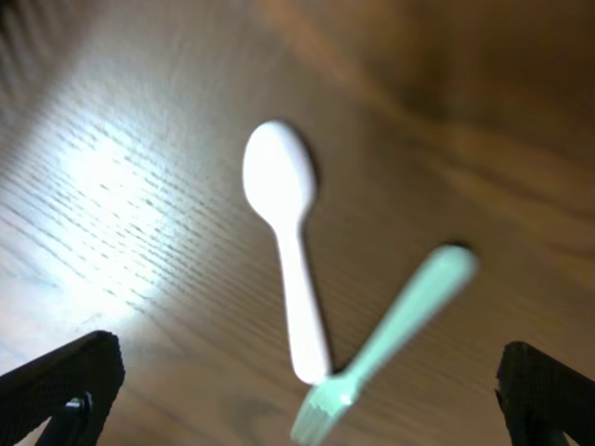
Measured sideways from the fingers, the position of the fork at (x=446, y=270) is eight centimetres right.
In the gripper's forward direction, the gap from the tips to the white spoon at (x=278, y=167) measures twelve centimetres.
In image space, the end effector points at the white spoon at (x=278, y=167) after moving up.
